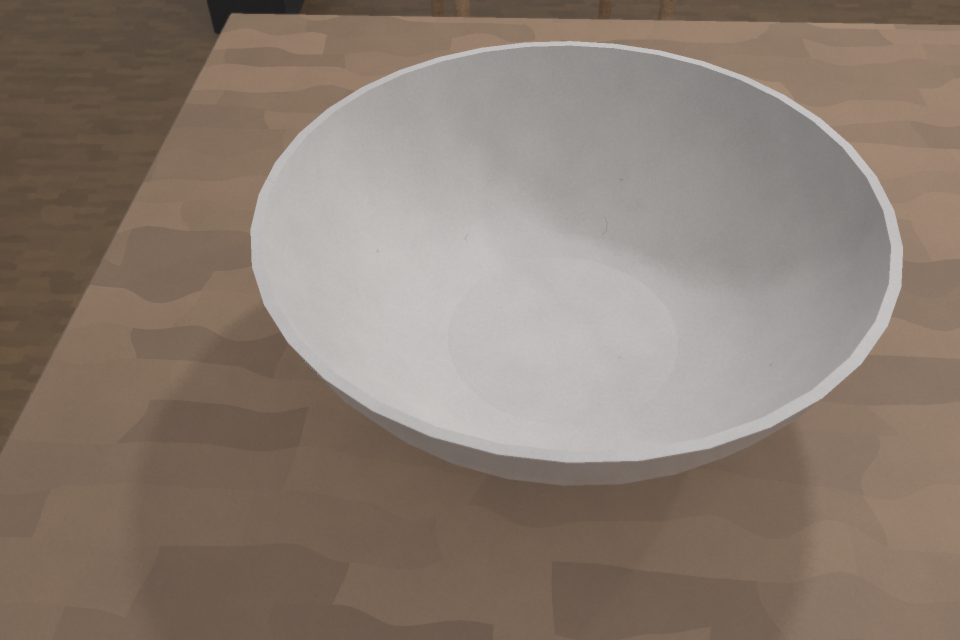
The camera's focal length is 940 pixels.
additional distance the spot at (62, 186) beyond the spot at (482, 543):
156 centimeters
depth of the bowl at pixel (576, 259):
33 centimeters
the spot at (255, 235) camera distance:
26 centimeters
